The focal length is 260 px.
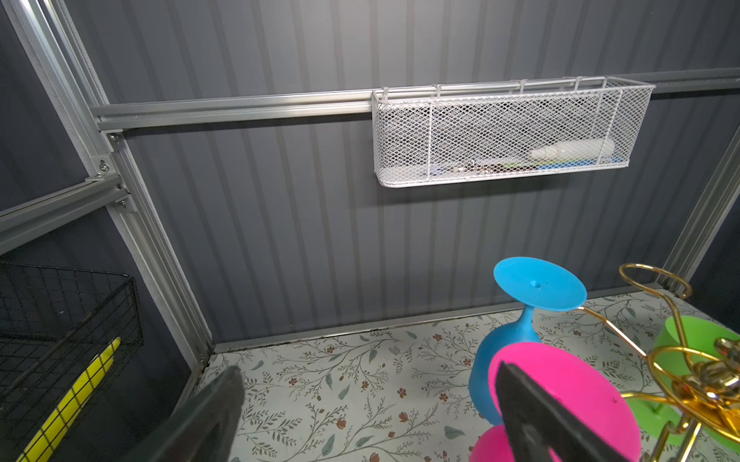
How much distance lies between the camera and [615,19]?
424 mm

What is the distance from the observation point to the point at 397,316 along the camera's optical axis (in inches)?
25.88

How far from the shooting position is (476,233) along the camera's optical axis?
1.890 ft

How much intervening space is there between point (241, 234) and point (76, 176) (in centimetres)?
23.7

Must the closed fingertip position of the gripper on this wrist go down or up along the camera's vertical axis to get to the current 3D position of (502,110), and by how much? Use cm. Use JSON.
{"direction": "up", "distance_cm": 20.6}

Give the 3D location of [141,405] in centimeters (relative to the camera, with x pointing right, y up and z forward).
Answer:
(-39.6, -28.4, 44.7)

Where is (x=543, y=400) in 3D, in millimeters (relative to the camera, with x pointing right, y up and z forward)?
(49, -45, 73)

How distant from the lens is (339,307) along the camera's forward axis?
2.047 feet

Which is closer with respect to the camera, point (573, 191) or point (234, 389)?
point (234, 389)

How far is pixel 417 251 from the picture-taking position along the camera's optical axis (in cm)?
57.9

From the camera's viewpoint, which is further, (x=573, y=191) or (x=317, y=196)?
(x=573, y=191)

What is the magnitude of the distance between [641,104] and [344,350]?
631 mm

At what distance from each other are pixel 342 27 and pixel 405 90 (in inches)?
5.05

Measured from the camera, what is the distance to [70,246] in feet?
1.183

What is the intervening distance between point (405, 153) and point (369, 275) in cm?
31.1

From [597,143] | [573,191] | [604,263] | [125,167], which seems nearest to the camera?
[597,143]

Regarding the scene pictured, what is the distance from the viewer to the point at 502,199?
546 mm

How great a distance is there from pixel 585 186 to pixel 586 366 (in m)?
0.528

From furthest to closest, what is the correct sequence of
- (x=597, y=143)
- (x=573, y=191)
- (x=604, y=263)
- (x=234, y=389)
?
(x=604, y=263) → (x=573, y=191) → (x=597, y=143) → (x=234, y=389)

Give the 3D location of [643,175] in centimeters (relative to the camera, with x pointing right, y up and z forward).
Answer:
(59.5, 11.3, 56.0)

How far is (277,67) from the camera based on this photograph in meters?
0.405

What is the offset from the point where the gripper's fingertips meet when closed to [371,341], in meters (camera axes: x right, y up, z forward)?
(0.004, -0.179, 0.478)

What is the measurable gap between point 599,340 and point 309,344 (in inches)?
24.36

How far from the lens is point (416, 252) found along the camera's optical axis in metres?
0.580

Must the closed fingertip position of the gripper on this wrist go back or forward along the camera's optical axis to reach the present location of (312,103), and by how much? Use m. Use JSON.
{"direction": "forward", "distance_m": 0.319}

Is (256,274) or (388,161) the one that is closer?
(388,161)

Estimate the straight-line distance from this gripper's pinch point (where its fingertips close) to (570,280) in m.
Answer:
0.245
